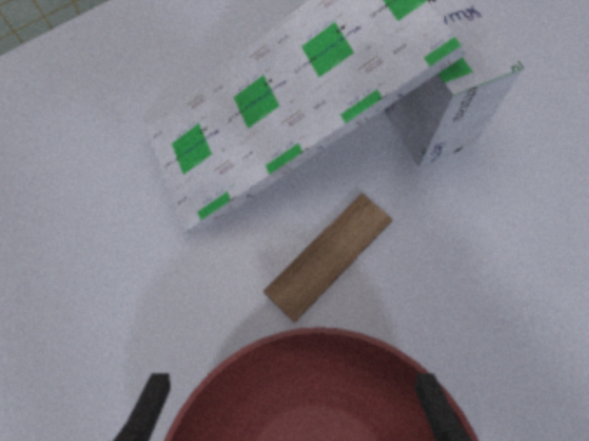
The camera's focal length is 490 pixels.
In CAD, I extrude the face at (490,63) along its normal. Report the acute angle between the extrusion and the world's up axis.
About 0°.
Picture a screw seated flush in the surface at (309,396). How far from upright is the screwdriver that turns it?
About 41°.
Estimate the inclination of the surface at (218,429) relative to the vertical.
About 35°.
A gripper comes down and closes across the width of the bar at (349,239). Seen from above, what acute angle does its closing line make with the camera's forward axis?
About 46°.
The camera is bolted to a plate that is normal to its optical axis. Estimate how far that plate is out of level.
About 21°.
